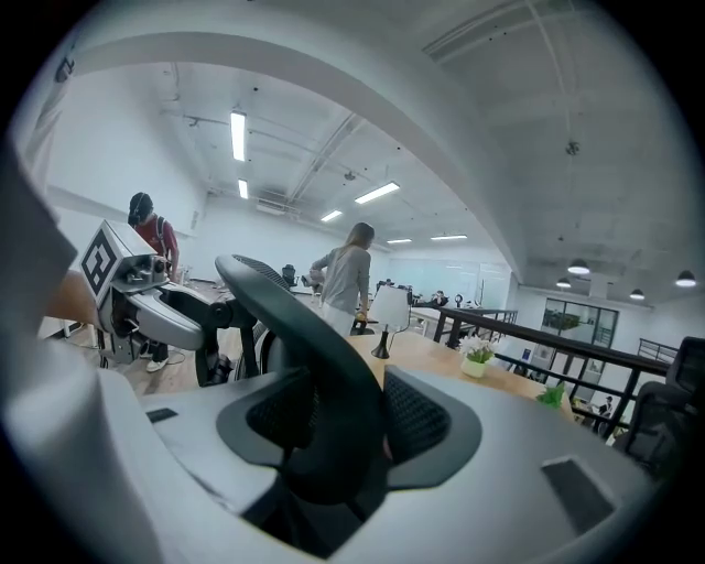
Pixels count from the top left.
From the lens, point 289,187 is about 4.19 m away.
A straight line from point 301,268 to point 474,369 would be 5.86 m long.
The distance from the camera to point 465,289 is 4.14 m.
The actual distance between point 489,282 and point 426,225 is close to 2.80 m.
Of point 474,369 and point 463,205, the more distant from the viewpoint is point 463,205.
The picture puts point 489,282 at a depth of 3.68 m.
Point 289,187 and point 463,205 sit about 4.77 m from each other.
